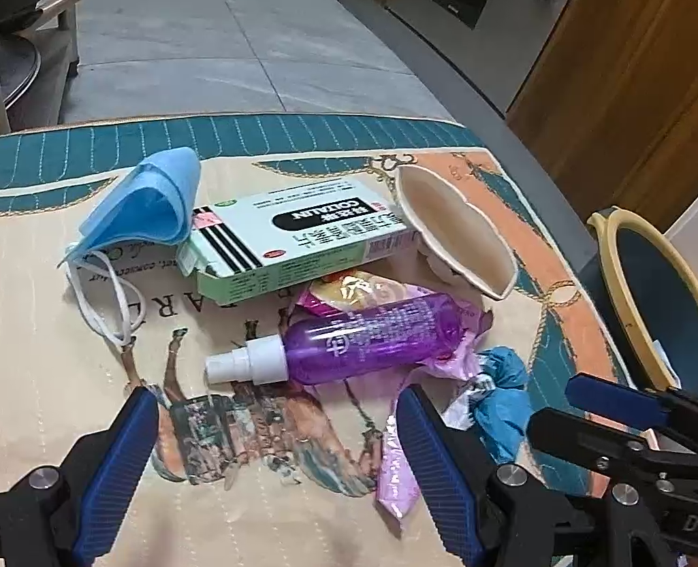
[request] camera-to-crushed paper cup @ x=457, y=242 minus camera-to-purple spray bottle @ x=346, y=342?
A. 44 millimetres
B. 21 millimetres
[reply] A. 44 millimetres
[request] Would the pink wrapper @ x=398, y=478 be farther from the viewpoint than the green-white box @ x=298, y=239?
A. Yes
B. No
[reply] B. No
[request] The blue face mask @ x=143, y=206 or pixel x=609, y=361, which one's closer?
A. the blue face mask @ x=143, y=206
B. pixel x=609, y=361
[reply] A. the blue face mask @ x=143, y=206
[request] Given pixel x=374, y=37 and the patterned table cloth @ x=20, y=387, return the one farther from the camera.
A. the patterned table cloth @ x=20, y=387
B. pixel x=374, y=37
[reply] B. pixel x=374, y=37
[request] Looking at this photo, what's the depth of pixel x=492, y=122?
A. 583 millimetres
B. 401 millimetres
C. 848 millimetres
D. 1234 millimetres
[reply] C. 848 millimetres
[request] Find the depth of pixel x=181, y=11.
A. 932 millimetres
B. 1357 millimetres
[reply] A. 932 millimetres
